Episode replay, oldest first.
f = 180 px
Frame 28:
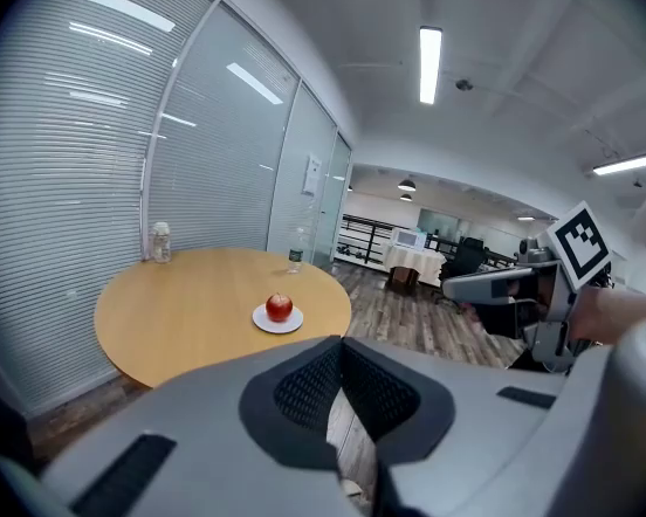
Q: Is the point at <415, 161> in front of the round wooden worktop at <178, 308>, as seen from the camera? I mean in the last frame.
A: no
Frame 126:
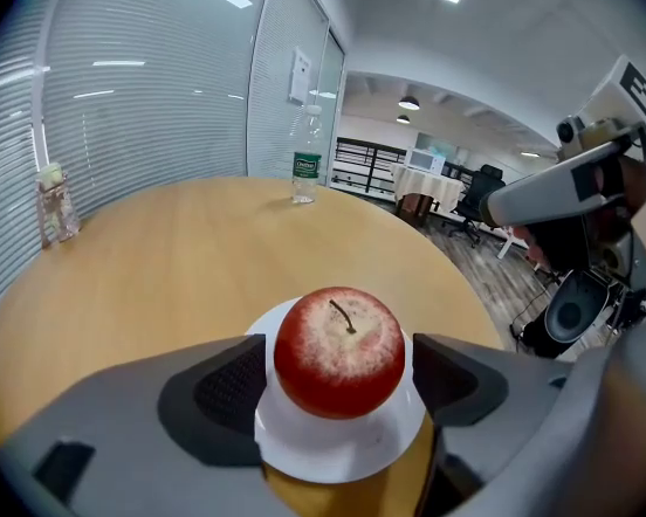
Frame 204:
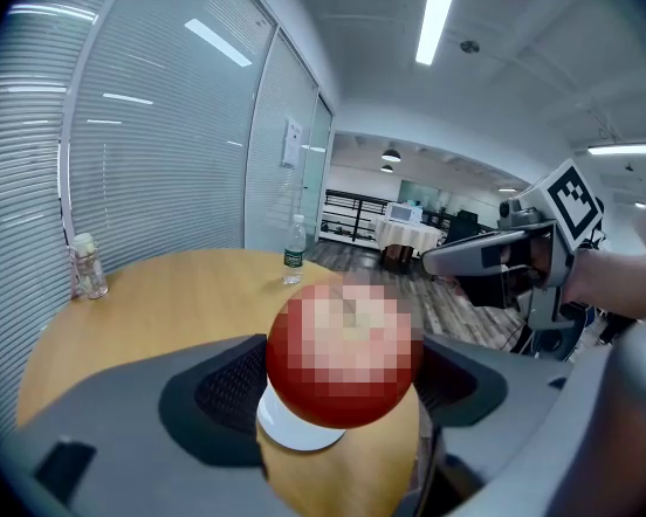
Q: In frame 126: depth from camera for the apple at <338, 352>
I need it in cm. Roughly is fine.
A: ~6cm
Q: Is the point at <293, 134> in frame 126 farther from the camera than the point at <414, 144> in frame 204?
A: no
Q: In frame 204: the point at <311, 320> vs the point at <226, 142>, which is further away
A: the point at <226, 142>
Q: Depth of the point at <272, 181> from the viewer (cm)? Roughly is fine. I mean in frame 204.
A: ~129cm
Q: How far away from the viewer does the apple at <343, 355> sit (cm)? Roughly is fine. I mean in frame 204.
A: ~6cm
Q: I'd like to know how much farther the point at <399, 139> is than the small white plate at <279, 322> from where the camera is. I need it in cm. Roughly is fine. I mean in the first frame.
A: ~165cm
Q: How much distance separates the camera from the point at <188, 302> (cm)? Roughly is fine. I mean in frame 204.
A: ~38cm
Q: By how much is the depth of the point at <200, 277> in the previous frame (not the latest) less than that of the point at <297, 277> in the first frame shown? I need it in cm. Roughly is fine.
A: 40cm
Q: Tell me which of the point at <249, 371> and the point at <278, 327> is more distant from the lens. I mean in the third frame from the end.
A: the point at <278, 327>
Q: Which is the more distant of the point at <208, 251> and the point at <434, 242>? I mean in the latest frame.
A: the point at <434, 242>
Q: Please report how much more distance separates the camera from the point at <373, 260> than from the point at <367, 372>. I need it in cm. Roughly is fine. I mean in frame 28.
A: ~264cm
